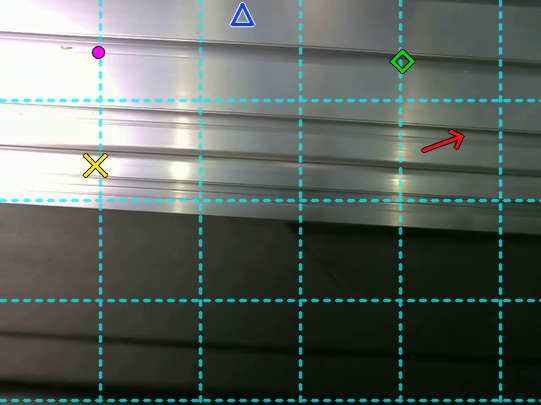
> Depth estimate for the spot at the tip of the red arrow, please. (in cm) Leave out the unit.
19.9
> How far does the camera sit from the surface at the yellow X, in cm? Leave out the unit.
20.6
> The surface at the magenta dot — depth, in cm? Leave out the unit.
18.8
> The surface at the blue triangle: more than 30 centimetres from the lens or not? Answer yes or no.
no
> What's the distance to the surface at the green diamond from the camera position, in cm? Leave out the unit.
18.7
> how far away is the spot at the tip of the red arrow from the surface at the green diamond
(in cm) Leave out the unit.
5.8
